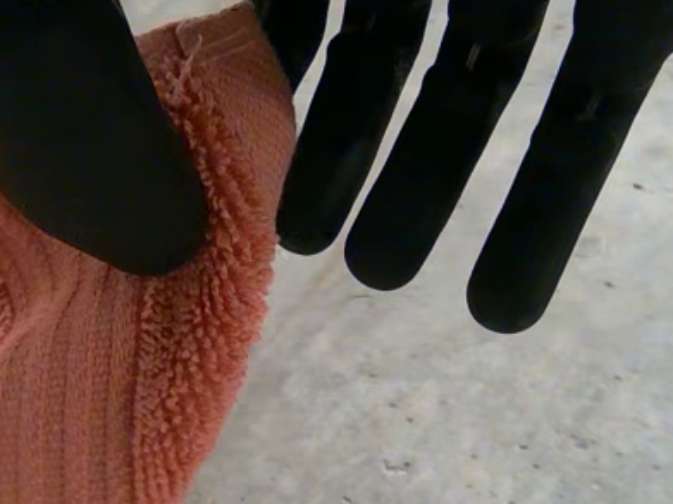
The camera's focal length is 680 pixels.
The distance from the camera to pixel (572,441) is 62 centimetres.
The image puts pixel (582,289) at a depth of 70 centimetres.
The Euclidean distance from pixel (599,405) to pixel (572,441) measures 4 centimetres.
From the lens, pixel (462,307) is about 71 centimetres away.
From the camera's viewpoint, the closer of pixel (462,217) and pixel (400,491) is pixel (400,491).
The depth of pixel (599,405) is 63 centimetres.
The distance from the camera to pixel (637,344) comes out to 66 centimetres.
